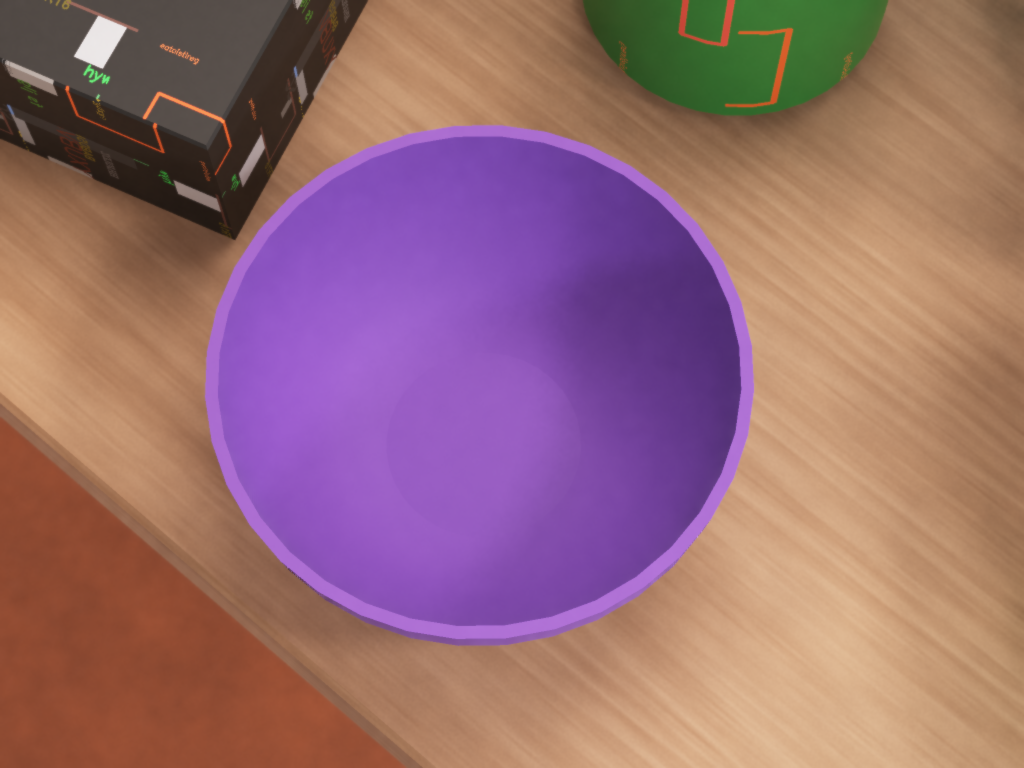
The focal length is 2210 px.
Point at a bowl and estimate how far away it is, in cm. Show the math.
Pixel: (479, 384)
Edges: (291, 572), (668, 194)
Apparent span = sqrt((668 - 291)^2 + (572 - 194)^2) = 534 px
Real span: about 13.0 cm
Depth = focal length * real span / apparent span = 2210 * 13.0 / 534 = 53.8 cm
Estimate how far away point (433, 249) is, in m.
0.574
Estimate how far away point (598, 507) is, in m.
0.564
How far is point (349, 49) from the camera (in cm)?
61.8
